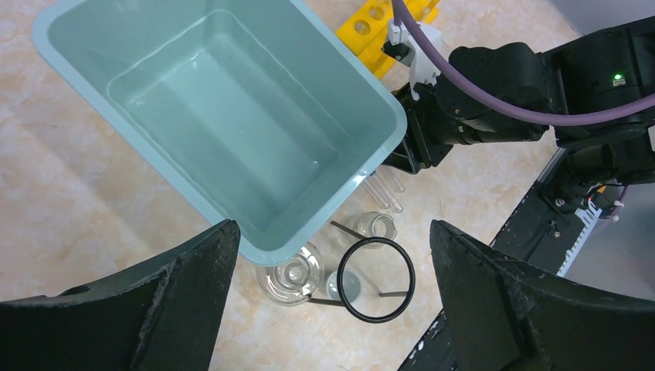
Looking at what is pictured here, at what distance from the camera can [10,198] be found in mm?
364

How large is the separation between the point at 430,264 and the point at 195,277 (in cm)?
42.6

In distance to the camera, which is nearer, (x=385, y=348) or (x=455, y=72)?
(x=455, y=72)

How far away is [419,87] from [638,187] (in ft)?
1.797

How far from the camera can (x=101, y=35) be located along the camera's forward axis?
12.49 inches

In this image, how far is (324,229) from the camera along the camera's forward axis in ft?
1.472

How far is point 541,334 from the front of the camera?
0.225 feet

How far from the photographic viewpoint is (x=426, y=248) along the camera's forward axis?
1.582 feet

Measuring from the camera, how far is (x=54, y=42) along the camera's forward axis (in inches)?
10.77

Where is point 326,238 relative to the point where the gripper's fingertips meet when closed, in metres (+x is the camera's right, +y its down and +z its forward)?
(-0.009, 0.051, 0.298)

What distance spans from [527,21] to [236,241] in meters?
0.703

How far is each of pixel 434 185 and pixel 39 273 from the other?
1.648ft

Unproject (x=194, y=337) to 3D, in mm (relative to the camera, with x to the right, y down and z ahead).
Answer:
(-43, 47, 103)

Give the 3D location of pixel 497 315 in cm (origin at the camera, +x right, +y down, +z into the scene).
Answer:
(4.3, 3.4, 8.7)

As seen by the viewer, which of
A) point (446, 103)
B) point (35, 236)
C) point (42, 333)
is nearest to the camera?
point (42, 333)

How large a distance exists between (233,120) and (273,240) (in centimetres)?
19.0

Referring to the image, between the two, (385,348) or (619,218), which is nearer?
(385,348)

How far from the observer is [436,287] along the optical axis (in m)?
0.475

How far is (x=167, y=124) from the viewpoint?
415mm

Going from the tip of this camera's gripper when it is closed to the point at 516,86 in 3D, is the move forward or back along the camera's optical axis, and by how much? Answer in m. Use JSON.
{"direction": "forward", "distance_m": 0.085}

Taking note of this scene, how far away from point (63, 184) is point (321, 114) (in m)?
0.315

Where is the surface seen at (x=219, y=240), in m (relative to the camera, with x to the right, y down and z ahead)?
(-0.042, 0.021, 0.124)

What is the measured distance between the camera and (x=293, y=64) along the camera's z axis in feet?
1.337

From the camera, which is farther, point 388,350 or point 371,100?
point 388,350

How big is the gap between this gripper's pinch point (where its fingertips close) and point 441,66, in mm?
168

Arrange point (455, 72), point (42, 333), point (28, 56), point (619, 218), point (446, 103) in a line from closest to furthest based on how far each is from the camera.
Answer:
1. point (42, 333)
2. point (455, 72)
3. point (446, 103)
4. point (28, 56)
5. point (619, 218)

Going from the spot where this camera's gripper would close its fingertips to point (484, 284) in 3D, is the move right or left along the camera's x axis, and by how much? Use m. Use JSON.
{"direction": "right", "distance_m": 0.043}
